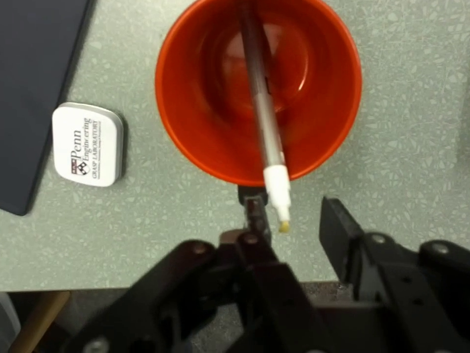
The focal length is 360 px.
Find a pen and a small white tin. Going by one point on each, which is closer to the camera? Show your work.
Pen: pixel (265, 117), depth ≈ 17.3 cm
Small white tin: pixel (87, 144), depth ≈ 25.9 cm
Comparison: 17.3 < 25.9
Closer: pen
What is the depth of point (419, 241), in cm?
27.4
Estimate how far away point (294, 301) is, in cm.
8.9
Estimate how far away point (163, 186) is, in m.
0.28
